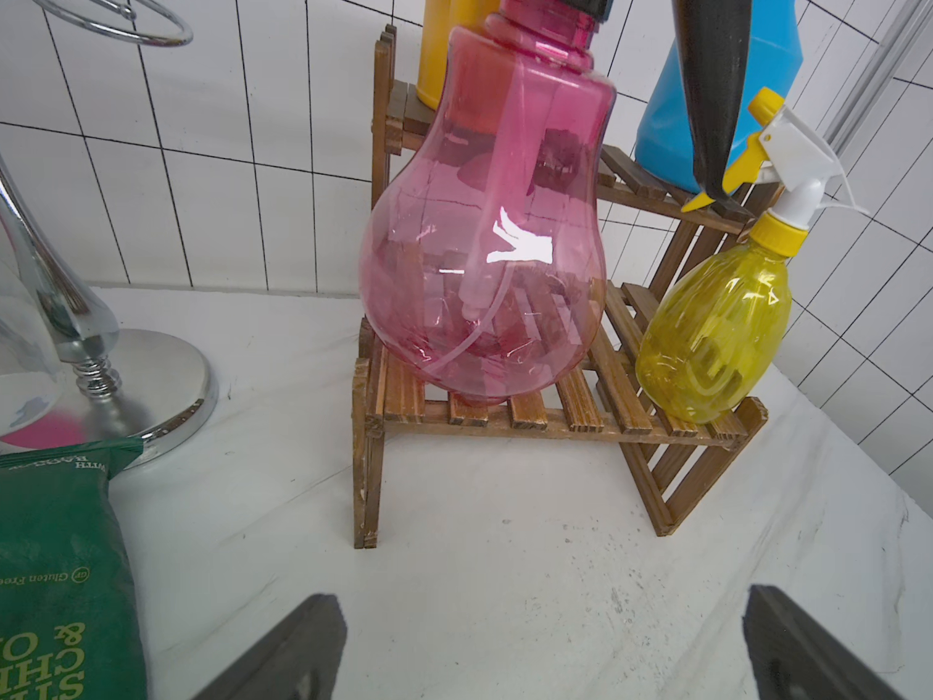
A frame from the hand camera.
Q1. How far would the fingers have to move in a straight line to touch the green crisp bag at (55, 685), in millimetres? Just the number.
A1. 278

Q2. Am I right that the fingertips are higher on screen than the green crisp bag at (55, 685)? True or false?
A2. true

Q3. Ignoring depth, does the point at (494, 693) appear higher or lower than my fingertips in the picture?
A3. lower

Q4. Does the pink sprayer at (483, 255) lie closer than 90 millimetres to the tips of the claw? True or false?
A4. false

